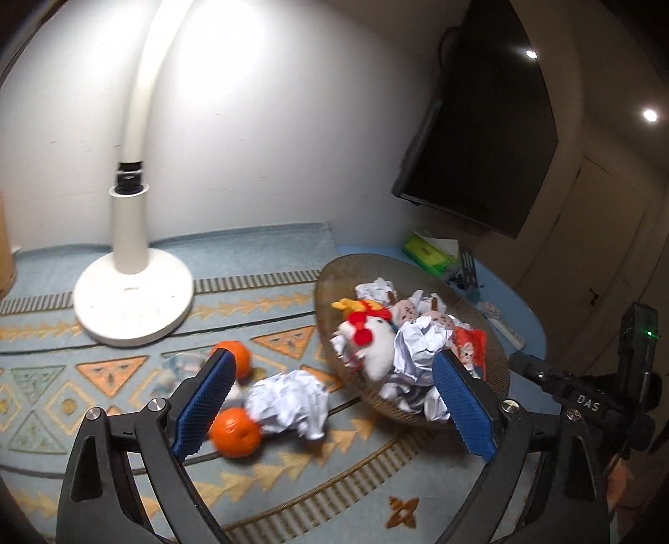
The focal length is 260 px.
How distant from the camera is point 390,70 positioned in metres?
0.320

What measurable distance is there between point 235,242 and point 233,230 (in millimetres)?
18

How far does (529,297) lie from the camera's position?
5.962 feet

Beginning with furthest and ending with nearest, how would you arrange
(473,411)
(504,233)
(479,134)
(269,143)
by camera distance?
(504,233)
(479,134)
(269,143)
(473,411)

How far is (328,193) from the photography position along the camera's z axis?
435 mm

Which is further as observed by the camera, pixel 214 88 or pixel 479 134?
pixel 479 134

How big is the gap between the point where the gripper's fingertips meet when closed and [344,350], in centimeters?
9.4

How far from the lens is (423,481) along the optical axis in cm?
18.8

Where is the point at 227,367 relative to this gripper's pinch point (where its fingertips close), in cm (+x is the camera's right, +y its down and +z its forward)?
(-4.4, 0.3, -3.2)

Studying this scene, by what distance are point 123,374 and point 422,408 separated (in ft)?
0.899

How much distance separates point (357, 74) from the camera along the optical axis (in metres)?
0.303

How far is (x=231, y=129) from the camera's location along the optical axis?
0.276 m

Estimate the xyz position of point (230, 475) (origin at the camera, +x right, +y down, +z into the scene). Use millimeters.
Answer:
(-80, 155, 148)

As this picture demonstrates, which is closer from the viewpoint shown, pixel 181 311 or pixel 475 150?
pixel 181 311

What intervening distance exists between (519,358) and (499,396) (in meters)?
0.078

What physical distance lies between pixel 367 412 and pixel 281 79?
1.384ft

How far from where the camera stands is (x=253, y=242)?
15.65 inches

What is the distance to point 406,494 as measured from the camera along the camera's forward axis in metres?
0.173

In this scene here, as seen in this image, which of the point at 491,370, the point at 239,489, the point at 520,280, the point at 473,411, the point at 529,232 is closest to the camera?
the point at 473,411

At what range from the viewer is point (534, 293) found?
1.769 m

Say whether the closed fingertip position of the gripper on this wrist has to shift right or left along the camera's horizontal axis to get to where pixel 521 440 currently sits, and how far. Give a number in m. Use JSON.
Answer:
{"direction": "right", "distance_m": 0.055}

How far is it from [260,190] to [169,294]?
0.203 meters

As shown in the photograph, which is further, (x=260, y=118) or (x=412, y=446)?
(x=260, y=118)

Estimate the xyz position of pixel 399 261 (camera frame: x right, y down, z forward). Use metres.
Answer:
(0.105, -0.028, 0.388)

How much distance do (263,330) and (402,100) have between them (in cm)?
44.6

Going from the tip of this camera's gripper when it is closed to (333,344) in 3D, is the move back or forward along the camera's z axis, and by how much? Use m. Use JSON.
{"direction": "forward", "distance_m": 0.088}

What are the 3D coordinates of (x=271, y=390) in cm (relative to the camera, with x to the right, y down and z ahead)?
(-4.5, 8.4, 17.9)
